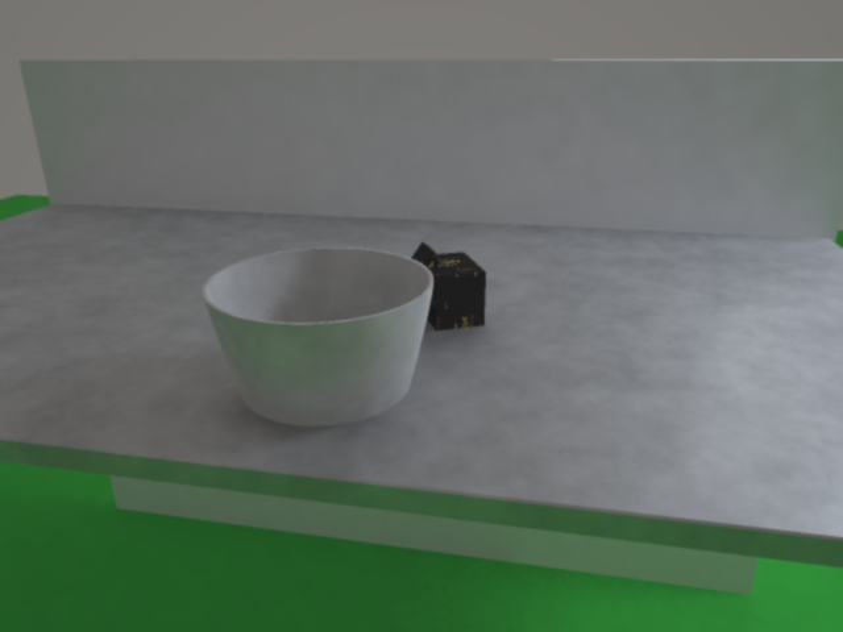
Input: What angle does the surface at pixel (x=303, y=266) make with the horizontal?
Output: ~80°
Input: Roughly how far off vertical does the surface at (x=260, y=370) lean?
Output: ~13°
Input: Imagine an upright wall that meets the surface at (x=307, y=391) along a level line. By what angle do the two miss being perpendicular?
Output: ~77°
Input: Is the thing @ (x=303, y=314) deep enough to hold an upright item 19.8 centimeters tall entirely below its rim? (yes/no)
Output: No
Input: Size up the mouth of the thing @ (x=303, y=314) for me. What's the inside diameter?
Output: ~23.6 centimeters
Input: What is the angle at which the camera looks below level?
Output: ~22°
